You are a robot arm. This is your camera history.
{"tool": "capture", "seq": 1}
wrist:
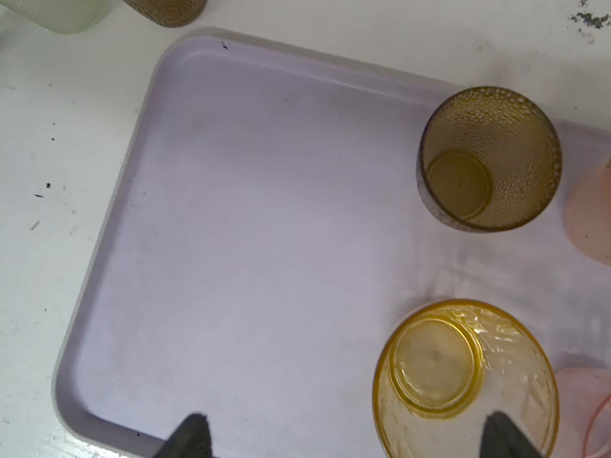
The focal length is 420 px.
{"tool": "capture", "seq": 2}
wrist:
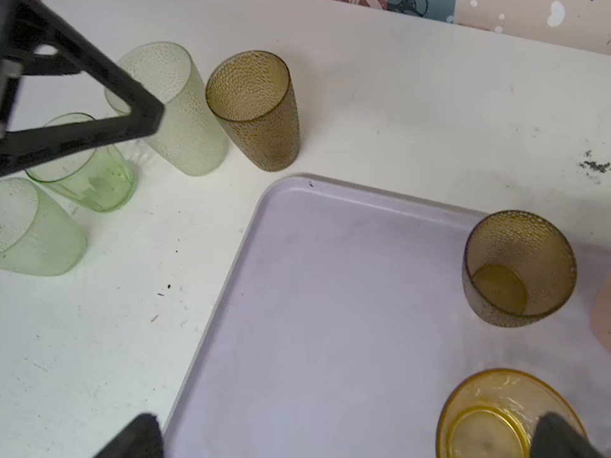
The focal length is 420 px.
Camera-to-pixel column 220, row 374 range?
14.8in.
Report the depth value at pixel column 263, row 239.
16.4in.
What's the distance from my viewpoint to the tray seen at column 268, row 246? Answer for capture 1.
11.9in.
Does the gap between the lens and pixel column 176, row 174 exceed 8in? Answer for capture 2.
Yes.
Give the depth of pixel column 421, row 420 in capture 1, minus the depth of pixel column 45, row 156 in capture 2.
4.0in.
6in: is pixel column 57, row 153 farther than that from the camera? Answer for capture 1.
Yes.
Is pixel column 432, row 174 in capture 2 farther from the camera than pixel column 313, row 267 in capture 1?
Yes.
